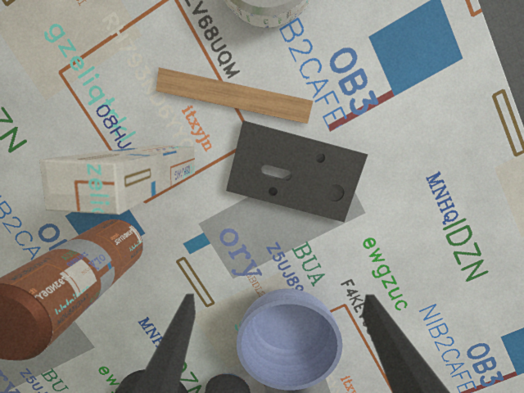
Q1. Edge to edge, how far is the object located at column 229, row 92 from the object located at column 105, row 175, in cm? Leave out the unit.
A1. 4

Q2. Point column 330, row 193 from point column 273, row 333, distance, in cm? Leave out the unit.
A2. 16

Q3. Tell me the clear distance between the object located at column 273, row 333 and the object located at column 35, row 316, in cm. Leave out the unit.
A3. 12

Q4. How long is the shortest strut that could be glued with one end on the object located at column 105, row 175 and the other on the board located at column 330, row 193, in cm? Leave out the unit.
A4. 3

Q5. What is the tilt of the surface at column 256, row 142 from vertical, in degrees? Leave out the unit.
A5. 90

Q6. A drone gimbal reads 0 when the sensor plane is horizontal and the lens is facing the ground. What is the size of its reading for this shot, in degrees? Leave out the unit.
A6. 13

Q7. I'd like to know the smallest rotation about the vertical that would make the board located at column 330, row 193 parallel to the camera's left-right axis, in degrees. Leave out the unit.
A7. 15

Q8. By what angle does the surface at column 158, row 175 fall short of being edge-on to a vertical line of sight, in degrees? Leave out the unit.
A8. 0

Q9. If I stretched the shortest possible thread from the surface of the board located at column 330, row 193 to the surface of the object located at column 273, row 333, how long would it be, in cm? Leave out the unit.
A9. 8

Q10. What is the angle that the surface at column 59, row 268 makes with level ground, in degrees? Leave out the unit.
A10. 90

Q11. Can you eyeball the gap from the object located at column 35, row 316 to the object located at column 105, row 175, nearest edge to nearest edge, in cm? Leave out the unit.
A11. 6

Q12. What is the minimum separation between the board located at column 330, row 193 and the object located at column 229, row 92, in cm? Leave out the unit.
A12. 1

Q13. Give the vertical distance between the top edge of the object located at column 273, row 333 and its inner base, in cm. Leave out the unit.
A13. 4

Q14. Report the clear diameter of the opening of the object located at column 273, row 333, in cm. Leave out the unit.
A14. 9

